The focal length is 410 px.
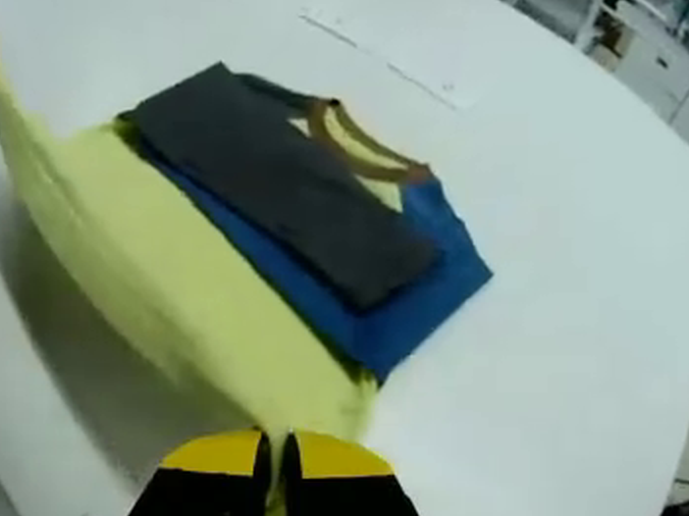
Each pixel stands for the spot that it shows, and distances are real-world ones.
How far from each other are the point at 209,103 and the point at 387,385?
1.002 ft

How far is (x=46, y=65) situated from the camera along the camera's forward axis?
38.1 centimetres

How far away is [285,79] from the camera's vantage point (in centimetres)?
44.1

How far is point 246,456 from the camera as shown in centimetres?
9.2

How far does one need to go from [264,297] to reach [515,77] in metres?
0.55

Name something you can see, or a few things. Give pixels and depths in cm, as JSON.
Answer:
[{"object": "tan neckband", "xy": [364, 146], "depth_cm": 39.2}]

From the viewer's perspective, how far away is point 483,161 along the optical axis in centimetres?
43.4

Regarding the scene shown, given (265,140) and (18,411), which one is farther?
(265,140)

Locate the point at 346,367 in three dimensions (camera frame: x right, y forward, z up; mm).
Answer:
(3, 272, -73)

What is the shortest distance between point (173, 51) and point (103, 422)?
43.0cm

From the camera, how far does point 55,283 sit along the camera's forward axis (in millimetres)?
249

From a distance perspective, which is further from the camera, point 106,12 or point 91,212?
point 106,12

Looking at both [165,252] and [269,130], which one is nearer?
[165,252]

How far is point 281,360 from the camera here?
0.26 meters

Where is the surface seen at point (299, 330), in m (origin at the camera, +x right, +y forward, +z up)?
(-0.030, 0.278, -0.049)

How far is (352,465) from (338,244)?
0.771 feet

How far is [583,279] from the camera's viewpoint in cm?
37.6

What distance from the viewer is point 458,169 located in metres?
0.42
